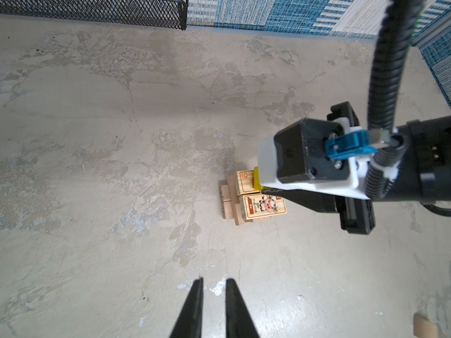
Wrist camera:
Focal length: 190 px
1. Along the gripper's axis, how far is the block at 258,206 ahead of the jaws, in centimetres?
13.6
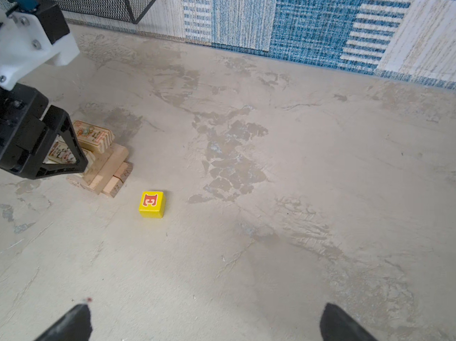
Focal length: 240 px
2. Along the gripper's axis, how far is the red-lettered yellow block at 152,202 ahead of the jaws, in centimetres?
21.0
